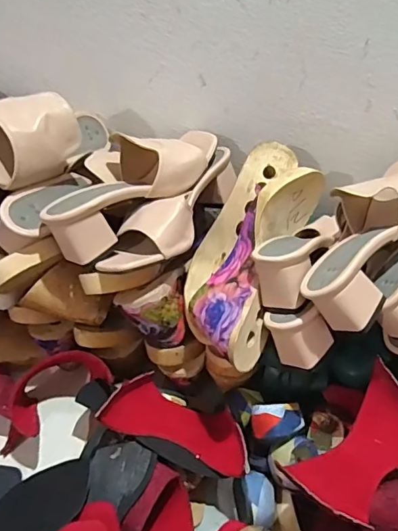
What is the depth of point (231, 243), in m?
0.499
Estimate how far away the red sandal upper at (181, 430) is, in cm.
54.6
